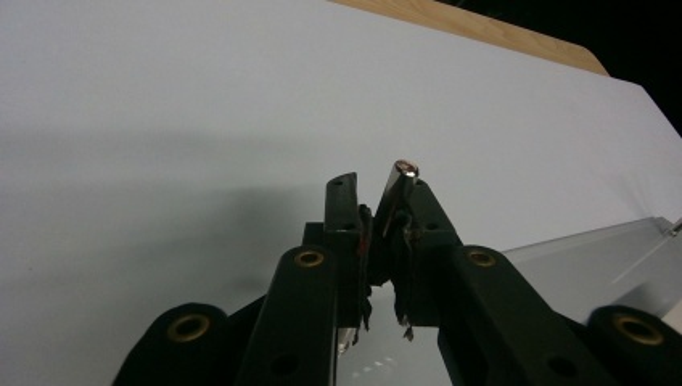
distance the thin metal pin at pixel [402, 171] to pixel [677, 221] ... 36cm.
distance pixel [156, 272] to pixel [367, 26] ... 19cm.
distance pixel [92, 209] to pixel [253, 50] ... 10cm.
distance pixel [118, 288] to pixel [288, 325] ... 7cm.
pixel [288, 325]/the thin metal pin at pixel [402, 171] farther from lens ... The thin metal pin at pixel [402, 171].
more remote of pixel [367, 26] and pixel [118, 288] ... Pixel [367, 26].
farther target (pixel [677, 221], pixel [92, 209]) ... Pixel [677, 221].
